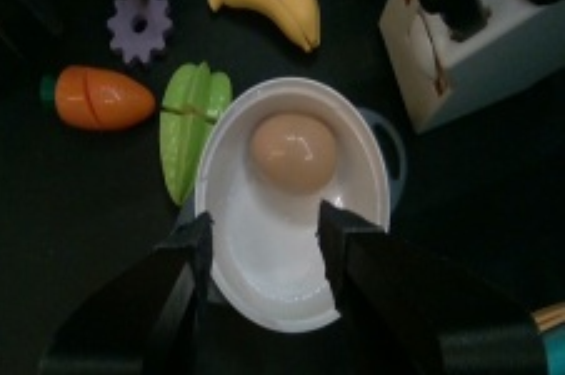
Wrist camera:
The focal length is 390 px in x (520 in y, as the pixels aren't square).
- For the egg and the gear, whose distance to the camera is larger? Reply in plain English.
- The gear sits farther back.
- Give me the longest visible dimension of the egg. I need it in centimeters. Reply in plain English.
- About 5.5 centimetres, I think.
- Work out how far the egg seen at [296, 153] is from the white bowl seen at [268, 261]. I need it in centimeters. Reply in plain English.
- Somewhere around 5.9 centimetres.
